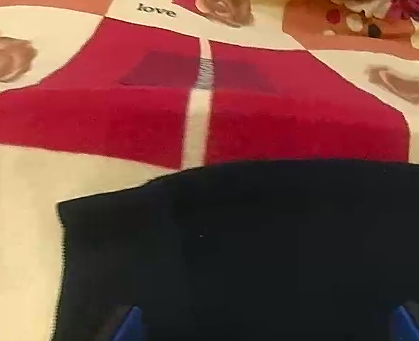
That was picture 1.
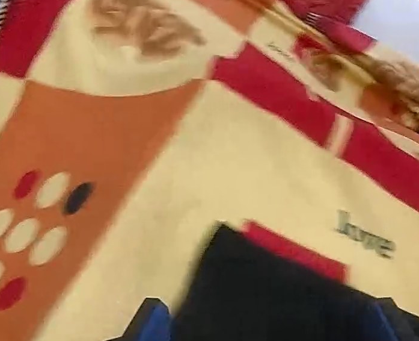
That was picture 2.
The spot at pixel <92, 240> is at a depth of 22.0 centimetres.
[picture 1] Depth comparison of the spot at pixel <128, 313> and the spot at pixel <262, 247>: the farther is the spot at pixel <262, 247>.
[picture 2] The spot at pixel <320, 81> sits 65.9 centimetres from the camera.
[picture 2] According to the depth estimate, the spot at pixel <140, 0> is 49.5 centimetres from the camera.
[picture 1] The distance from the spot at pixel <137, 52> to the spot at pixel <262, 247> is 28.4 centimetres.
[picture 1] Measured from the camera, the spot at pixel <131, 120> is 19.1 centimetres away.
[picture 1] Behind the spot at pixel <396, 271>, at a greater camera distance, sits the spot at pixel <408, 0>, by 42.4 centimetres.
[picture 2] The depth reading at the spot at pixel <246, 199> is 27.3 centimetres.
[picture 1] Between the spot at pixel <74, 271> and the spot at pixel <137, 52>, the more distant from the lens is the spot at pixel <137, 52>.
